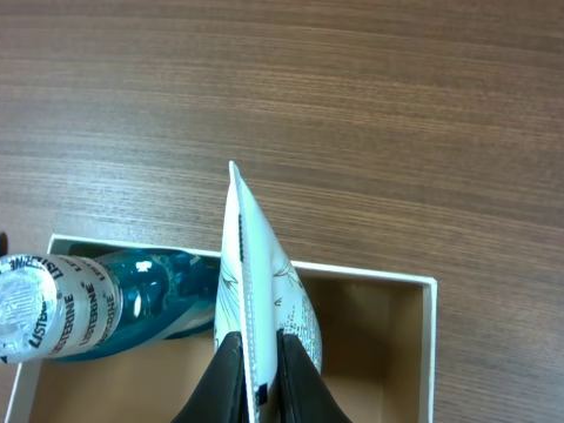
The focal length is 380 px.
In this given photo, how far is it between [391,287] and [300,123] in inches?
5.47

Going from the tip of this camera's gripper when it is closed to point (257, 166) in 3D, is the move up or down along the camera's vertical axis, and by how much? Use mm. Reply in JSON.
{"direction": "up", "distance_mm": 69}

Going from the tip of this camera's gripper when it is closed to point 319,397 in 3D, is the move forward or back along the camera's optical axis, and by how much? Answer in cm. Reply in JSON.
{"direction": "back", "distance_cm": 3.3}

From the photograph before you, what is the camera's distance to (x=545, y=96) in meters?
0.282

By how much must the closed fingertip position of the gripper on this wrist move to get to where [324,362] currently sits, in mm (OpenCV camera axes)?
(32, 67, 161)

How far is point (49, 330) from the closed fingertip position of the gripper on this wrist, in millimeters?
61

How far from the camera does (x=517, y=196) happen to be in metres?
0.269

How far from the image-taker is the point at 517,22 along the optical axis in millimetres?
298

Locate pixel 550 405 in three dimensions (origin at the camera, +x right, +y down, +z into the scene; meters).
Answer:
(0.166, 0.120, 0.239)

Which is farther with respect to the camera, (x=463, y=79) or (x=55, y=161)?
(x=55, y=161)

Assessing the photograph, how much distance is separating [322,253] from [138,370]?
0.512 ft

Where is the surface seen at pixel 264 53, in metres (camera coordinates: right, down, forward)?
(-0.014, -0.131, 0.315)

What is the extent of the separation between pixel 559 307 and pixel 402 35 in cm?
22.6

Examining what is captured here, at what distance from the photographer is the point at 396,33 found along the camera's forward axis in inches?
12.07

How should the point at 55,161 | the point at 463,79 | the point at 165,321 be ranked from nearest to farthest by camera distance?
1. the point at 165,321
2. the point at 463,79
3. the point at 55,161

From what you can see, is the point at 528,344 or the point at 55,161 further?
the point at 55,161

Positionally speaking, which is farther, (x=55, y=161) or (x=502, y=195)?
(x=55, y=161)

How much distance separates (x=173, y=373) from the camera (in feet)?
0.869

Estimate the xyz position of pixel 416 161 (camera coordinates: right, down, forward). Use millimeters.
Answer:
(98, -37, 282)

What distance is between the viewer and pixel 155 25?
1.092 ft

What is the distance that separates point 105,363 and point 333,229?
0.192 metres

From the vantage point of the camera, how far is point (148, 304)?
14.2 centimetres

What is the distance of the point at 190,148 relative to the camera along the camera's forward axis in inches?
11.93

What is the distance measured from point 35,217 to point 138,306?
0.737 feet

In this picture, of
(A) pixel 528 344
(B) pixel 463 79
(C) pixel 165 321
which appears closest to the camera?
(C) pixel 165 321

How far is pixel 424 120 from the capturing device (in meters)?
0.288

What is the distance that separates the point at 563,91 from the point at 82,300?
1.099 ft
